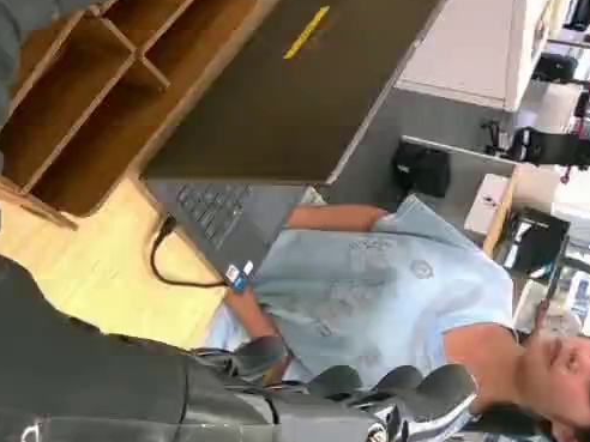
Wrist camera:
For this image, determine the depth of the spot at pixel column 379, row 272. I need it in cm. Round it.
93
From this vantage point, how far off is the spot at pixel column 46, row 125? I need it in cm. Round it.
30
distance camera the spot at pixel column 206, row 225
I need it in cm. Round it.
59
